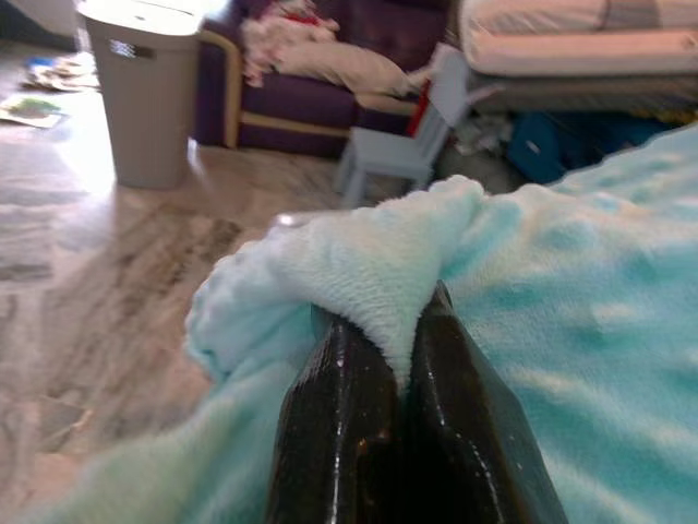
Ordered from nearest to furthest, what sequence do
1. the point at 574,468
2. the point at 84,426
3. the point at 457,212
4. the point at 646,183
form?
the point at 574,468 < the point at 457,212 < the point at 646,183 < the point at 84,426

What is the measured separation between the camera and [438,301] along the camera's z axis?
7.8 cm

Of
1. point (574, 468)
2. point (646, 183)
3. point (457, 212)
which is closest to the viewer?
point (574, 468)

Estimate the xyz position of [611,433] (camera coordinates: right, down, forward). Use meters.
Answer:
(0.049, 0.033, 0.084)

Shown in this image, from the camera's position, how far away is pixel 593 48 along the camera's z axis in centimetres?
92.2

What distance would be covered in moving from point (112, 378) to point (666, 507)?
44.83 inches

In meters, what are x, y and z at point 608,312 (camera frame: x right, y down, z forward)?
(0.054, 0.011, 0.094)

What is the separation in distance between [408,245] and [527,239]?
4.3 centimetres

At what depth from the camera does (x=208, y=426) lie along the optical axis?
81 millimetres

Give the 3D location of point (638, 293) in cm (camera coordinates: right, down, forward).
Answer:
(6.1, 0.6, 9.4)

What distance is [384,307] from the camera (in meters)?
0.070

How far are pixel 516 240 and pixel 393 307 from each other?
0.054 metres

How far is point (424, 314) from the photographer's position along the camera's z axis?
7.4 centimetres

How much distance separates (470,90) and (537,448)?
3.610ft

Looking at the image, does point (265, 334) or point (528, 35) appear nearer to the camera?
point (265, 334)

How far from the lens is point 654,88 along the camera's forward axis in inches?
37.03

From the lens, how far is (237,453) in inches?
3.10

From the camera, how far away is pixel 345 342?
0.067 metres

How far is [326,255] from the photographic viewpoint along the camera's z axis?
0.081 metres

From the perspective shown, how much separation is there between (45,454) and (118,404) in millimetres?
151

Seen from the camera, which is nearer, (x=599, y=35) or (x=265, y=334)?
(x=265, y=334)

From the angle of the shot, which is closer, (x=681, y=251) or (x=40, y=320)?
(x=681, y=251)
